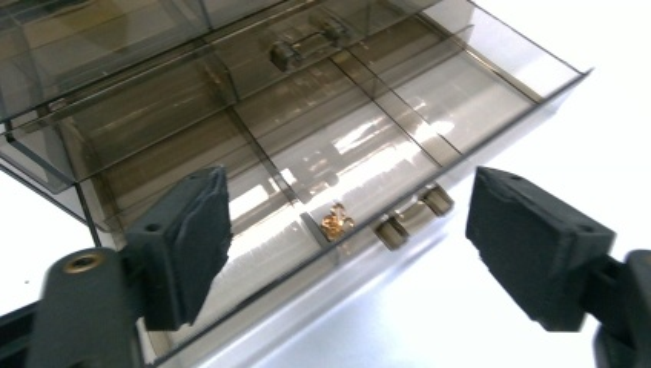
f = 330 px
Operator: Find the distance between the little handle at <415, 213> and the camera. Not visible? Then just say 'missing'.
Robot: roughly 13.9 centimeters
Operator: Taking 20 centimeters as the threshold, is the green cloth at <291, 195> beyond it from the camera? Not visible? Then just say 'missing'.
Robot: missing
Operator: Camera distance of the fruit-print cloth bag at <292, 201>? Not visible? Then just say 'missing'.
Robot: missing
